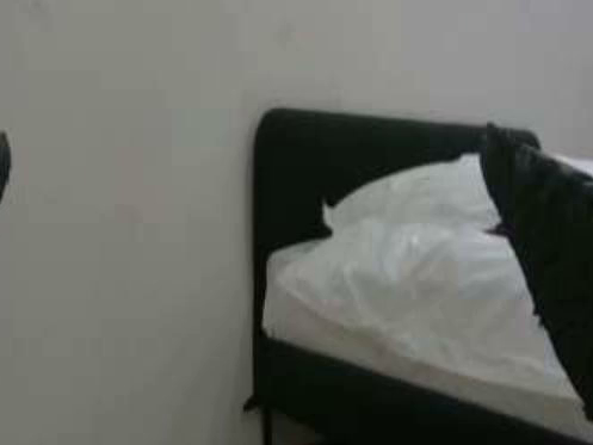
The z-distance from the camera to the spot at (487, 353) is 1.13 metres.
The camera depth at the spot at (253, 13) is 1.67 metres.
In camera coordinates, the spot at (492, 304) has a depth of 1.15 metres.
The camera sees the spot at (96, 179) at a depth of 1.40 metres.
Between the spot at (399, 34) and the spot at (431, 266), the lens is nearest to the spot at (431, 266).
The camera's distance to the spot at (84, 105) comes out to 1.37 metres.
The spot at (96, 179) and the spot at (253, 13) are 0.60 metres apart.
